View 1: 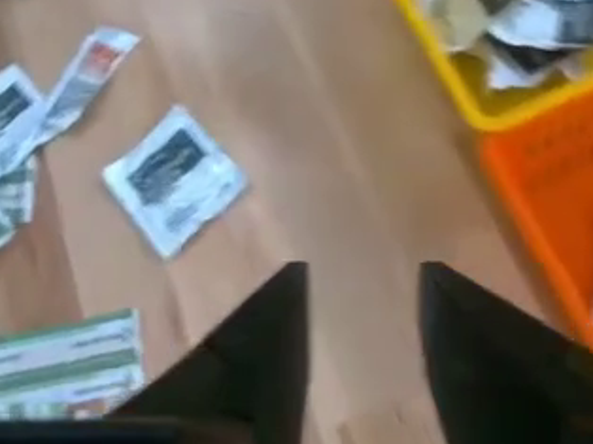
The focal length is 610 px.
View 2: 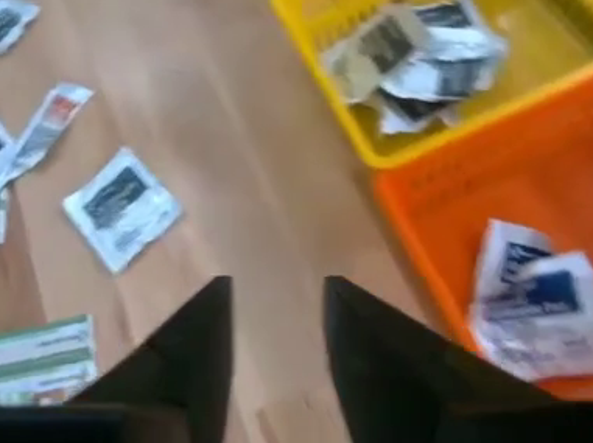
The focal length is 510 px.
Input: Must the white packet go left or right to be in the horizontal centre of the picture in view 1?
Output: Right.
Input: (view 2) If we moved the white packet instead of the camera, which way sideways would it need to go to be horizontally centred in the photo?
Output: Right.
